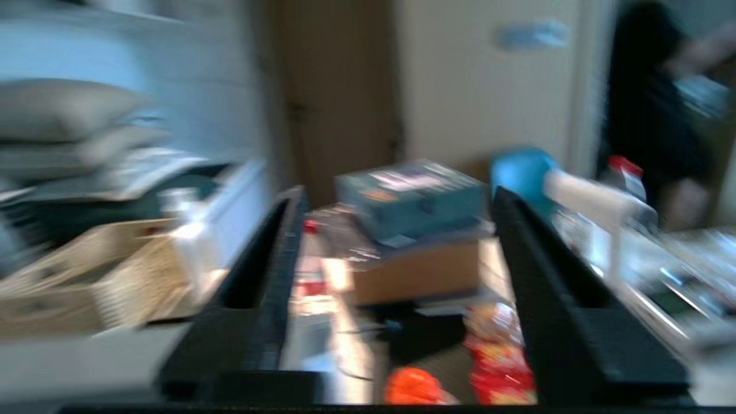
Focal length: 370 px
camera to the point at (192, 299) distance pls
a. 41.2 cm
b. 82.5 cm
b

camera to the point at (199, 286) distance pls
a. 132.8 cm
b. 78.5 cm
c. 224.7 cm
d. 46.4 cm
b

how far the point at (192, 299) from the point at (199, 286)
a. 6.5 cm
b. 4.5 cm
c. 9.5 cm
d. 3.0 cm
a

